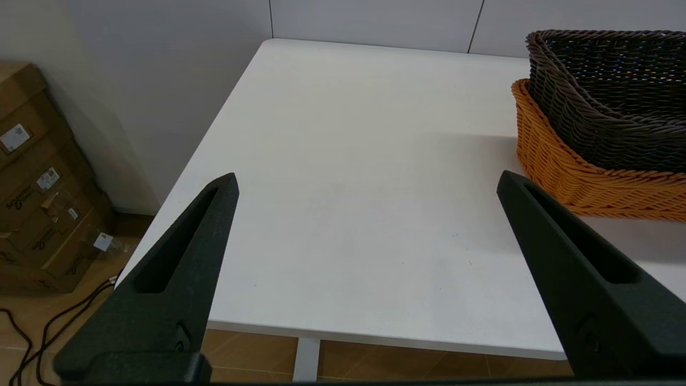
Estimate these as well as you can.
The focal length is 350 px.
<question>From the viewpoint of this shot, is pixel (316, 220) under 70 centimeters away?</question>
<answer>yes</answer>
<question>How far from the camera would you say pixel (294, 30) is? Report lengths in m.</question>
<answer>Roughly 0.705 meters from the viewpoint.</answer>
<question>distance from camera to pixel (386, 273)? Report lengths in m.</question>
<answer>Approximately 0.327 meters.</answer>
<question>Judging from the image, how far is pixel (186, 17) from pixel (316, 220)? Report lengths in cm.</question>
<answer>~59.4 centimeters</answer>
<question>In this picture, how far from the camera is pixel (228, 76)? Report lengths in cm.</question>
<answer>About 79.8 centimeters from the camera.</answer>
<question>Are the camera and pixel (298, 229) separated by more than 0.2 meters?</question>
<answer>yes</answer>
